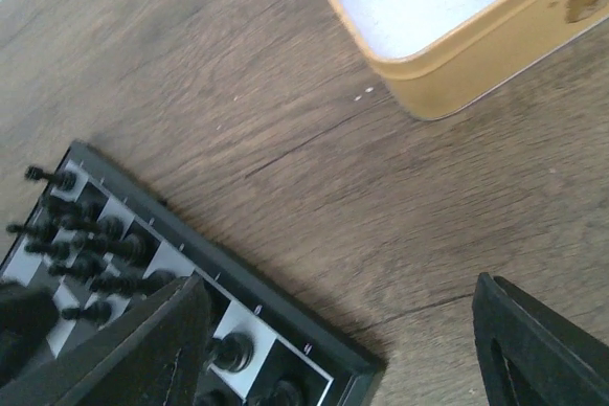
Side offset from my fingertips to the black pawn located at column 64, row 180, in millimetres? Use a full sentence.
The left/right gap between the gripper fingers and the black pawn located at column 64, row 180 measures 195 millimetres left.
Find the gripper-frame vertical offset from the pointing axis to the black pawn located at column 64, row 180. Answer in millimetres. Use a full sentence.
In the gripper frame, the vertical correction needed to align with the black pawn located at column 64, row 180 is 67 millimetres down.
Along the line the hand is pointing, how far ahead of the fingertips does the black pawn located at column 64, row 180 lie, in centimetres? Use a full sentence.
The gripper's remaining advance to be level with the black pawn located at column 64, row 180 is 18 centimetres.
